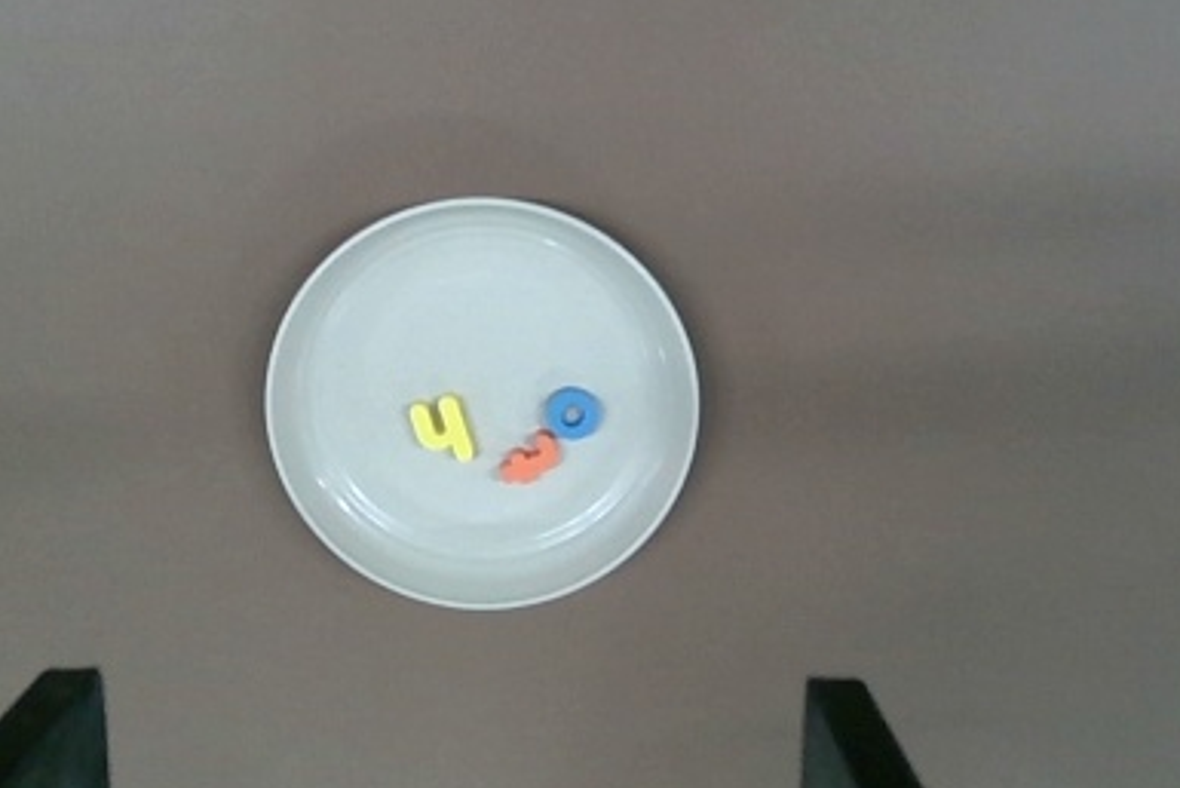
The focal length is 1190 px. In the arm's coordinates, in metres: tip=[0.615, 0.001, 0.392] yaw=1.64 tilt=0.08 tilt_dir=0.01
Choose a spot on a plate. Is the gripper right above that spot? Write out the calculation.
Plate: at (485, 381)
Spot straight below the gripper: (515, 239)
Error right in the image: about -0.015 m
Error up in the image: about -0.068 m
Image right, in the arm's axes = (cos(yaw), sin(yaw)) = (cos(1.64), sin(1.64)) = (-0.069, 0.998)
Image up, in the arm's axes = (-sin(yaw), cos(yaw)) = (-0.998, -0.069)
Move = error right * image right + error up * image up = -0.015 * (-0.069, 0.998) + (-0.068) * (-0.998, -0.069) = (0.069, -0.010) m
Goal = tip + move = (0.615, 0.001) + (0.069, -0.010) = (0.684, -0.009) m
Length of the move = sqrt(0.069^2 + (-0.010)^2) = 0.070 m
Lined up (within 0.02 m)? 0.070 >= 0.02, so no
